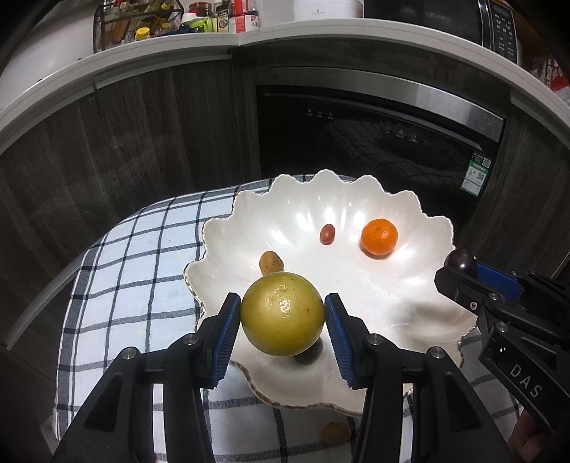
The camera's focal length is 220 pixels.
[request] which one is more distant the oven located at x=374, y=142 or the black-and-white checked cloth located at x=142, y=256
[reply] The oven.
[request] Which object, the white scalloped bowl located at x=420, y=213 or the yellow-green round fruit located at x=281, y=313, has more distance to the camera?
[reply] The white scalloped bowl.
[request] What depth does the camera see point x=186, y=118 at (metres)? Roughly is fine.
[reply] 0.43 meters.
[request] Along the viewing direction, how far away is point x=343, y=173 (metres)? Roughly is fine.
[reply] 0.51 meters.
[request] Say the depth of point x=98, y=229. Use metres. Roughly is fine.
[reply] 0.36 meters.
